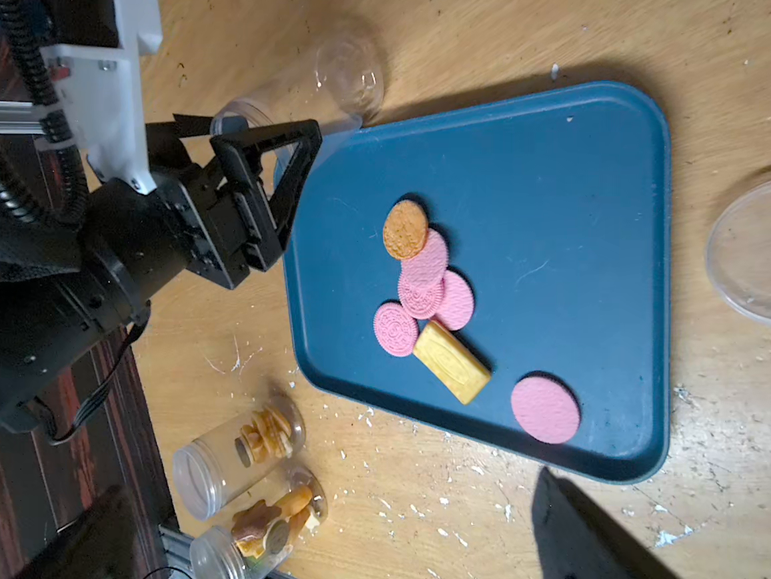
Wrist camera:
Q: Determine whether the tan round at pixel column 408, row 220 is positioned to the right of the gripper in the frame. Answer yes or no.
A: yes
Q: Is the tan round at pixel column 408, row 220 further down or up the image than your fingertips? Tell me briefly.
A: The tan round at pixel column 408, row 220 is further up in the image.
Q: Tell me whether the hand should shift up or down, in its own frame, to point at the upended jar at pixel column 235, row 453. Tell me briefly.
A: The gripper should go down.
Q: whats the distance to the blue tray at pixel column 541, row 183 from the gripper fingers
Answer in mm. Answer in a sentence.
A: The Euclidean distance from the gripper fingertips to the blue tray at pixel column 541, row 183 is 239 mm.
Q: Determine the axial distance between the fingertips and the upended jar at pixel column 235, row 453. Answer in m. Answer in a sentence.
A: Along the tool axis, the upended jar at pixel column 235, row 453 sits beyond the tool tip by 0.245 m.
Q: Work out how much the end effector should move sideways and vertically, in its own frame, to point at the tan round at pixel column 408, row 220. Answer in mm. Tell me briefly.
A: The gripper should go 57 mm right and 42 mm down.
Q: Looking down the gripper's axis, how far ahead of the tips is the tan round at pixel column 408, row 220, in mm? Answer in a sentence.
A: Ignoring sideways offset, the tan round at pixel column 408, row 220 is ahead of the fingertips along the gripper's pointing direction by 248 mm.
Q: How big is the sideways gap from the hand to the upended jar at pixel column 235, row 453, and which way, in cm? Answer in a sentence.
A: To be in line with the upended jar at pixel column 235, row 453, the fingertips should slide 9.5 cm left.
